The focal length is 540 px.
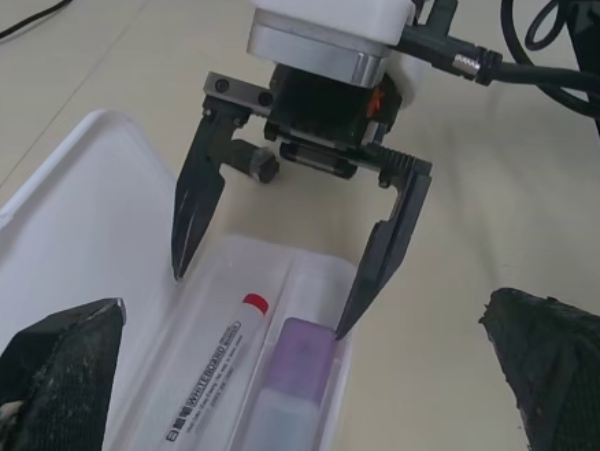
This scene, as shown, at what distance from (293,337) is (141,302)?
0.245 feet

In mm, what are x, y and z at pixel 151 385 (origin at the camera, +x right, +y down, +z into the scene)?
(-68, 74, 239)

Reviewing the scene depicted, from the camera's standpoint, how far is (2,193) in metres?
0.336

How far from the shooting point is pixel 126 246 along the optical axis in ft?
0.807

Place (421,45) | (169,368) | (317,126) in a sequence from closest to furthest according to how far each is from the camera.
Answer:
(421,45) → (317,126) → (169,368)

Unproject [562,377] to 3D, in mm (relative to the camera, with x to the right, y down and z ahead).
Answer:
(38, 22, 80)

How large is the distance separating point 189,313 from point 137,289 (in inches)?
1.26

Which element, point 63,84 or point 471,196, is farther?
point 63,84

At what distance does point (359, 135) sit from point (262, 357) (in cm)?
11.5

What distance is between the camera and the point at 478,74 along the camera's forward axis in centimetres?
16.4

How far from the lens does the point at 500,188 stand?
1.166 ft

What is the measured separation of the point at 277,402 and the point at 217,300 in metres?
0.065

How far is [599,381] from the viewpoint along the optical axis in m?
0.072

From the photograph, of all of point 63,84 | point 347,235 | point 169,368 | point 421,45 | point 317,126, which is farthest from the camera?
point 63,84

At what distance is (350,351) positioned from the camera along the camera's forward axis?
25.9cm

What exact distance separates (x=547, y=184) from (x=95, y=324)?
338mm

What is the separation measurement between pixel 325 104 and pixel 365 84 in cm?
4.6

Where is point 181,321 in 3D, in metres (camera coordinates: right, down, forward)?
(-0.060, 0.048, 0.265)

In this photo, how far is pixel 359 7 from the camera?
14.9 centimetres

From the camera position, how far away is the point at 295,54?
0.159 metres

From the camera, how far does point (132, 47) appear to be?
1.560 feet

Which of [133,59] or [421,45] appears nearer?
[421,45]

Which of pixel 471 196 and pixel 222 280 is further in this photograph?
pixel 471 196
